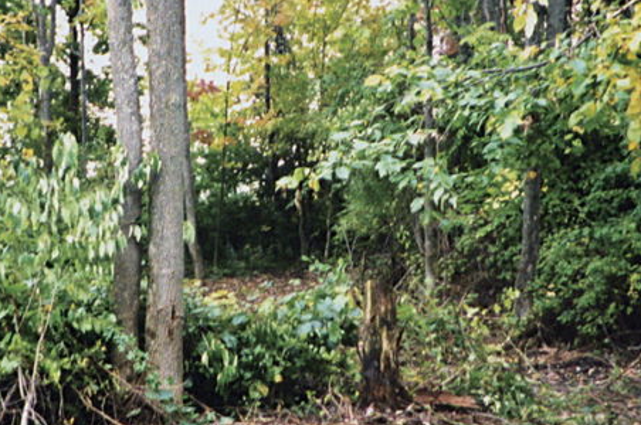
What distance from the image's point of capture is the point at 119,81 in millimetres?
5400

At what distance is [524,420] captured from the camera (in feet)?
17.8

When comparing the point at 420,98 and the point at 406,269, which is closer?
the point at 420,98

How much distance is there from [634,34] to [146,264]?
147 inches

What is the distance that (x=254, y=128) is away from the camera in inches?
583

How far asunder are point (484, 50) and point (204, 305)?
326 centimetres

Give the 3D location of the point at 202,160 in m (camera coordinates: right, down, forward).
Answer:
(-2.72, -1.18, 16.49)

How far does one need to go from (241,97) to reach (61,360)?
11.2m

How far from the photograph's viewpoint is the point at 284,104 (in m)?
14.8

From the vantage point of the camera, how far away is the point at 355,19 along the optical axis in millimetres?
14459

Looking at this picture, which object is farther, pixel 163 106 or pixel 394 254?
pixel 394 254

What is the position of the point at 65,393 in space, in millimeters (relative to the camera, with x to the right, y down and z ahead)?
(-1849, 1313, 5162)

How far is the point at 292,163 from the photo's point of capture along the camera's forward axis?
51.5 ft

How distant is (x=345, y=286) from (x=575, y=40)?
2.82 m

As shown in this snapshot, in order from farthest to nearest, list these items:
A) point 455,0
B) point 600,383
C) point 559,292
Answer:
point 455,0 > point 559,292 > point 600,383

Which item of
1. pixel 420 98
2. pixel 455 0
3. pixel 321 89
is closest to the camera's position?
pixel 420 98

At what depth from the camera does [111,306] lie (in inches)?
208

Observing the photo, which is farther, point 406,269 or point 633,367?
point 406,269

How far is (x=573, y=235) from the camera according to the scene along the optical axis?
779cm

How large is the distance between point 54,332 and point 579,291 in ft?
18.1

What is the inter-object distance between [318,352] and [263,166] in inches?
415

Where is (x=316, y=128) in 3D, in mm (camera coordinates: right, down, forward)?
(-65, -1538, 13145)

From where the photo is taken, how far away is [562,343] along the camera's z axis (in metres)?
7.94
